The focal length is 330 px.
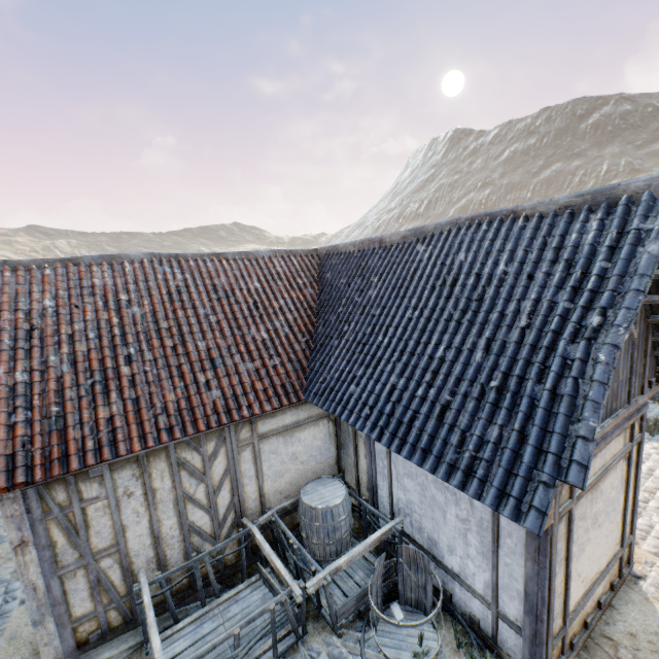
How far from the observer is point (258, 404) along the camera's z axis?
6.04 meters

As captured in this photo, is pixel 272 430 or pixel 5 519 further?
pixel 272 430

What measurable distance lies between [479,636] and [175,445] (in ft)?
17.5

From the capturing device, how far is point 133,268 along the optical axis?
703 cm

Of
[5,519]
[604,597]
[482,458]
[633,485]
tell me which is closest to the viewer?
[482,458]

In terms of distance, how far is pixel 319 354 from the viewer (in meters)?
6.82

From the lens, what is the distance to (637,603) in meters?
5.05

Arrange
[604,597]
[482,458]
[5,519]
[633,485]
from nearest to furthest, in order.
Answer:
[482,458] < [5,519] < [604,597] < [633,485]

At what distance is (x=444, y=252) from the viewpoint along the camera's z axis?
5.59m

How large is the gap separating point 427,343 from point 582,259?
209 centimetres

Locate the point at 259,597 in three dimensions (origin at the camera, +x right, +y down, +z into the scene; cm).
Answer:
(-116, 447, 549)

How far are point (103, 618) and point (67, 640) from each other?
45cm

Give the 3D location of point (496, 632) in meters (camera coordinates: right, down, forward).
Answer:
(2.30, 4.16, 4.52)

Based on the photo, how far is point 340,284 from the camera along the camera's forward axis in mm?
7809

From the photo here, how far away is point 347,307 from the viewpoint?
707 centimetres

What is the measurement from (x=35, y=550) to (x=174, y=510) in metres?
1.73

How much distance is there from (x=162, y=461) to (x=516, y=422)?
201 inches

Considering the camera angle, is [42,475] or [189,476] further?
[189,476]

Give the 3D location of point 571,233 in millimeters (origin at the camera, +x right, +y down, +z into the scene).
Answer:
(3062, -1216, 4160)

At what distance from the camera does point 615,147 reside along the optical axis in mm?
69875

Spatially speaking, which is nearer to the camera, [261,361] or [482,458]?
[482,458]

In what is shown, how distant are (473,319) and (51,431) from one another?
613 centimetres

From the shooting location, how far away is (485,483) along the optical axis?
3.37 meters
